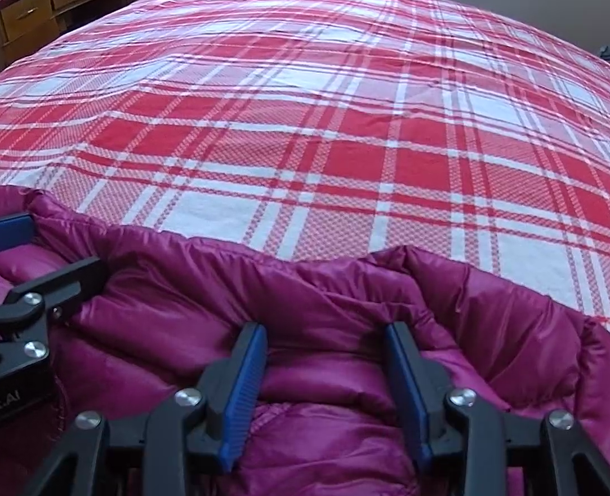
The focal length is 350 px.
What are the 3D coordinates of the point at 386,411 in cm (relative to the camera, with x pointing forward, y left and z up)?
(9.4, -2.4, -5.0)

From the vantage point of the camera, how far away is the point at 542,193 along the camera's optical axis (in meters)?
0.166

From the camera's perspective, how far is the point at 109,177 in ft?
0.578

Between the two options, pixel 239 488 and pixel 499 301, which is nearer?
pixel 239 488

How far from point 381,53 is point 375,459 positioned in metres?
0.345

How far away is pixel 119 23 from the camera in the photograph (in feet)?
1.573

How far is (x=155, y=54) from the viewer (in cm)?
31.5

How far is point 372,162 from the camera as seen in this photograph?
181 millimetres

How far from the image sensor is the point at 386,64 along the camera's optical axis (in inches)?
11.16

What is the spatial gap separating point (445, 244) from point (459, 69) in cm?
24.7

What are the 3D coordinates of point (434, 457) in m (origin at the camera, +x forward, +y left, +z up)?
(0.062, -0.028, -0.046)

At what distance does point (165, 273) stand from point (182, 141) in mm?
109

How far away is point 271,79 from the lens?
0.252m

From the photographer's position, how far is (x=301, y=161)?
18.2cm

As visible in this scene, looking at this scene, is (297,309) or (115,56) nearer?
(297,309)

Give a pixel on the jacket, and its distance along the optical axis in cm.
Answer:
(332, 481), 7.4 cm

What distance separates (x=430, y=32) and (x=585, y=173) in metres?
0.322

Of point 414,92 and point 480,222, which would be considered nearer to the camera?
point 480,222
